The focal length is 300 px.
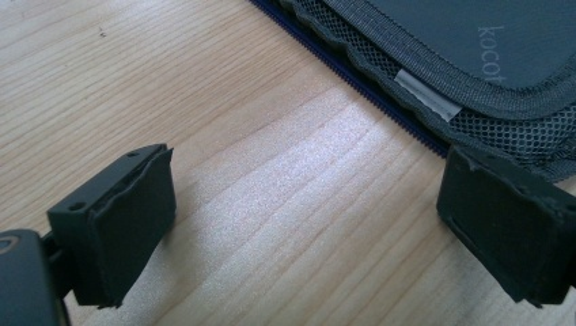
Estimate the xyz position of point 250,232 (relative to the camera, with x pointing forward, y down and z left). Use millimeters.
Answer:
(95, 23, 12)

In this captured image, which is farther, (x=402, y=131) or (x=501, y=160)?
(x=402, y=131)

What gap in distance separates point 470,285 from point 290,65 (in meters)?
0.101

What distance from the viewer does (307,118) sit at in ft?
0.367

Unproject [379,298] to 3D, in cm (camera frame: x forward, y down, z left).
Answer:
(8.7, 4.0, -2.8)

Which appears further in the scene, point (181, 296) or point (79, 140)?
point (79, 140)

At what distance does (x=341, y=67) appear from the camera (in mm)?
119

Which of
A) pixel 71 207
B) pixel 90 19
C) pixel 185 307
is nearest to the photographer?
pixel 71 207

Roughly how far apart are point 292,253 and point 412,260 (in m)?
0.037

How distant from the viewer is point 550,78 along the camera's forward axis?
0.095 m

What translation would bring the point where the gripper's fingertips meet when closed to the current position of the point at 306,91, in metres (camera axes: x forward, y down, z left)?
(0.005, -0.035, 0.003)

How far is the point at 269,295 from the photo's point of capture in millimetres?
87

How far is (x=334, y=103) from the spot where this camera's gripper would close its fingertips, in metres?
0.031

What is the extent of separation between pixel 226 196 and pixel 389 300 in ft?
0.198

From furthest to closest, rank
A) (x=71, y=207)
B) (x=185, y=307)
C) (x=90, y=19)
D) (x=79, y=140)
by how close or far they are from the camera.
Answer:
(x=90, y=19) → (x=79, y=140) → (x=185, y=307) → (x=71, y=207)

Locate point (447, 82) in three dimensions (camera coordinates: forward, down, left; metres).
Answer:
(0.100, -0.027, -0.055)

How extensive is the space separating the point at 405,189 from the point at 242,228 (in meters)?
0.057

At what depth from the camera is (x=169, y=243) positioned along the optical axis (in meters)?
0.093

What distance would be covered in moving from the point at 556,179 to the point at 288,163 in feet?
0.282

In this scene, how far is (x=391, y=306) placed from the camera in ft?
0.283

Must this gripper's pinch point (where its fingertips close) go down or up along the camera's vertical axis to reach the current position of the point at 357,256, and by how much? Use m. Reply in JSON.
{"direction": "down", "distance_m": 0.023}

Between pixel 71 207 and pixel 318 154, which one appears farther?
pixel 318 154

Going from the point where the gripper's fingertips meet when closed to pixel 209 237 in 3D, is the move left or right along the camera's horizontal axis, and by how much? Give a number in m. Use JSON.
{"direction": "left", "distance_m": 0.035}

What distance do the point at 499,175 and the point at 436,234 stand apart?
3.7 centimetres

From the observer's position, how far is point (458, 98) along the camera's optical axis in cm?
9.8

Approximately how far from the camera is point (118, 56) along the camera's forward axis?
124 mm

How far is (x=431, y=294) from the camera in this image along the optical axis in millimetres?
88
